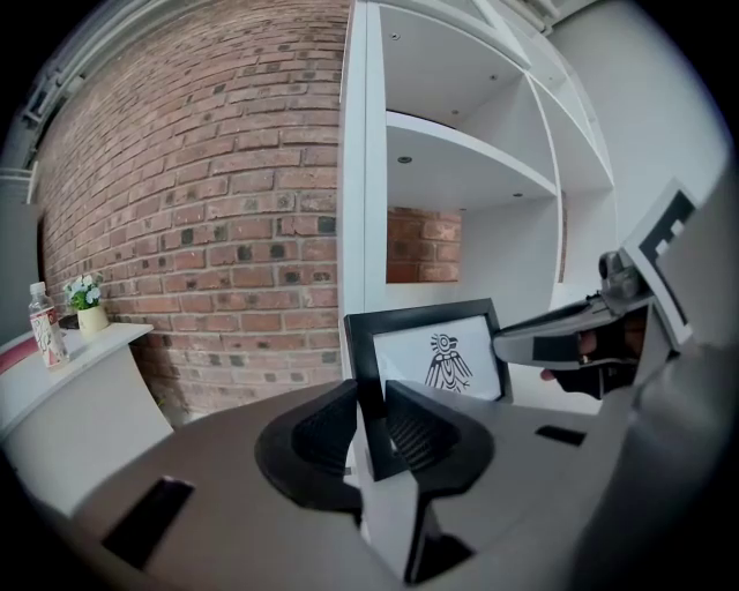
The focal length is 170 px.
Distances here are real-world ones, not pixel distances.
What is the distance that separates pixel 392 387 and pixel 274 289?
1.316 feet

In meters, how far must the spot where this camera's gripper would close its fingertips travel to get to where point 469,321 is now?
0.089

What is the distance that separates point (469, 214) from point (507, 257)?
0.456 feet

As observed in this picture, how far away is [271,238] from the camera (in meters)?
0.376

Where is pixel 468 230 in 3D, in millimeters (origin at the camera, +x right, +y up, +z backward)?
(222, 145, -348)

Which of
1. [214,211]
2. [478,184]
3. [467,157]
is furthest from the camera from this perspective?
[214,211]

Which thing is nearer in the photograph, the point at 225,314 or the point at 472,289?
the point at 472,289

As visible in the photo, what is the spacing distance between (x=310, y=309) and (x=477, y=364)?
0.390 metres

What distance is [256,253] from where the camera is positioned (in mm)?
375

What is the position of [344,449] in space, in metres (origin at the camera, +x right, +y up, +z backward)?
(-0.015, -0.094, -0.084)

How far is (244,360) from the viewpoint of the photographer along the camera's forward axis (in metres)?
0.422

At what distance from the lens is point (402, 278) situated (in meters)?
0.468

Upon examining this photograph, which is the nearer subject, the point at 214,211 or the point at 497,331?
the point at 497,331

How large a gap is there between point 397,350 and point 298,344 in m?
0.403

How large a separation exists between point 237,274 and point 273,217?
0.166 metres

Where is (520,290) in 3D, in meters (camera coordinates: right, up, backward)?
(0.251, 0.007, -0.237)

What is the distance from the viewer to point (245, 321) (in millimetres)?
402

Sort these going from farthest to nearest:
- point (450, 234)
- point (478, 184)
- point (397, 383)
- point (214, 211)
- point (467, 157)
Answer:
point (450, 234) → point (214, 211) → point (478, 184) → point (467, 157) → point (397, 383)

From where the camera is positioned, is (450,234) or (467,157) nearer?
(467,157)

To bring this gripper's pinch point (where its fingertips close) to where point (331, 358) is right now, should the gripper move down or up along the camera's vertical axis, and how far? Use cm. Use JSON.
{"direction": "down", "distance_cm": 13.0}

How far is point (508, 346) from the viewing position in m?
0.119

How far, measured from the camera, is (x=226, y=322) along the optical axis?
0.390m

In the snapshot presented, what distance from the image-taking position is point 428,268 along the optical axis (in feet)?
1.573

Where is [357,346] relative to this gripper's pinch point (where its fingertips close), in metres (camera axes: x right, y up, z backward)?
(-0.016, 0.019, -0.001)

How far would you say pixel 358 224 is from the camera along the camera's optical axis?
0.115 m

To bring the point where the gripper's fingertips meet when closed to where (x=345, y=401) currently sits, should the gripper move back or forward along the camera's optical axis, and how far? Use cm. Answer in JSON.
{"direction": "back", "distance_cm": 2.3}

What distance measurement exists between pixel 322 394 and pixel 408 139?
194 mm
